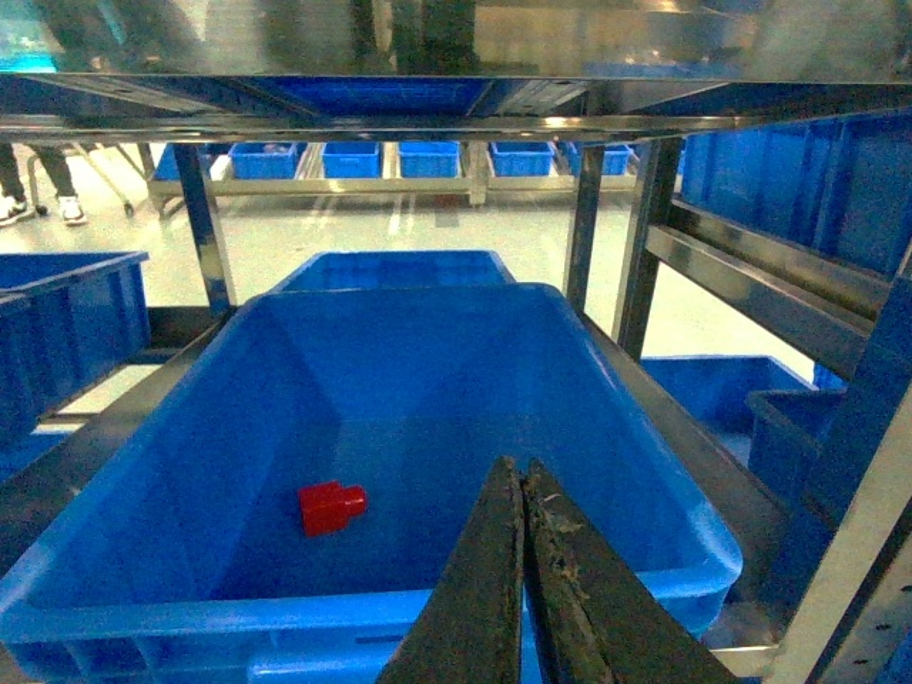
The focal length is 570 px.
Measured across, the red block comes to 60 millimetres.
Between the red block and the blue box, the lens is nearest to the blue box.
